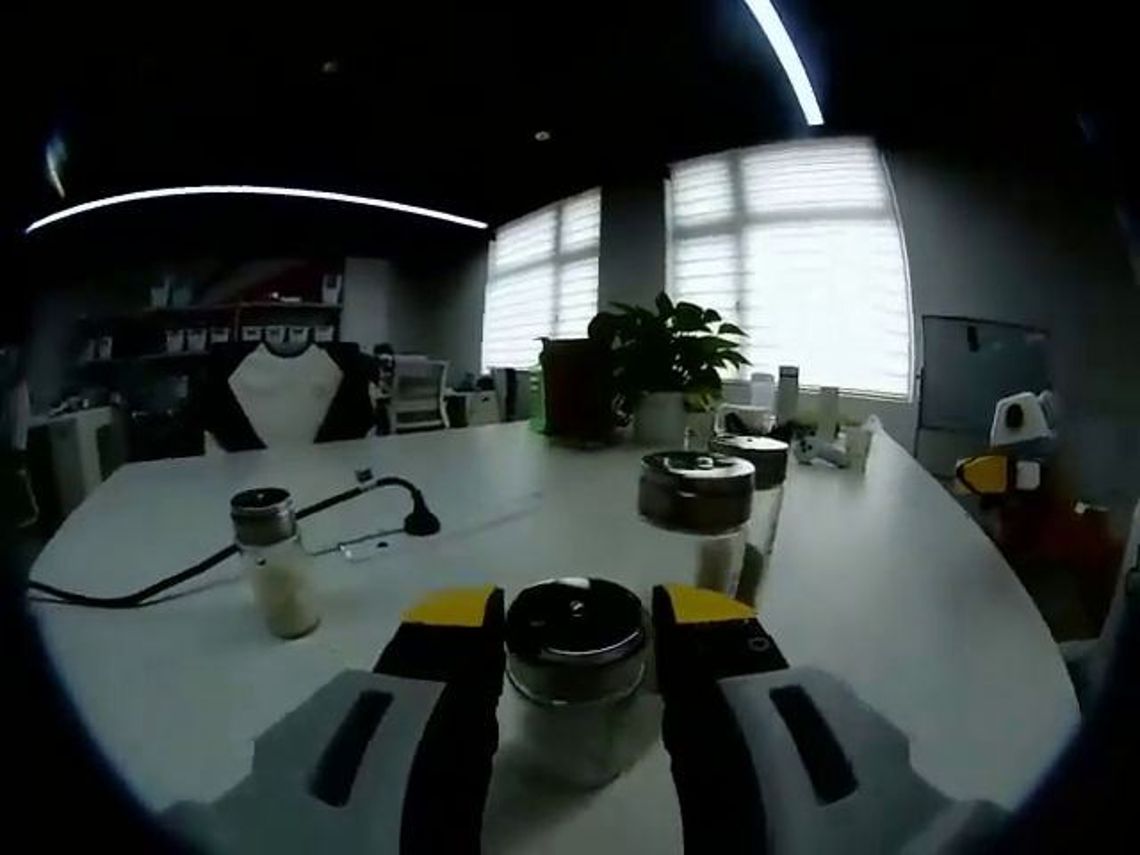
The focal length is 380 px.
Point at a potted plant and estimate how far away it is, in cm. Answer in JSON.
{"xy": [670, 355], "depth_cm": 85.1}
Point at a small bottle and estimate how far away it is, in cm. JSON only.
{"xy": [278, 565], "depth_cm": 15.2}
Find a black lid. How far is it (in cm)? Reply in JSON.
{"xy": [563, 622], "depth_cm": 9.8}
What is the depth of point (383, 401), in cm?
256.7
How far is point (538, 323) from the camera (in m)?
3.627
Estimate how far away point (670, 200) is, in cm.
252.7
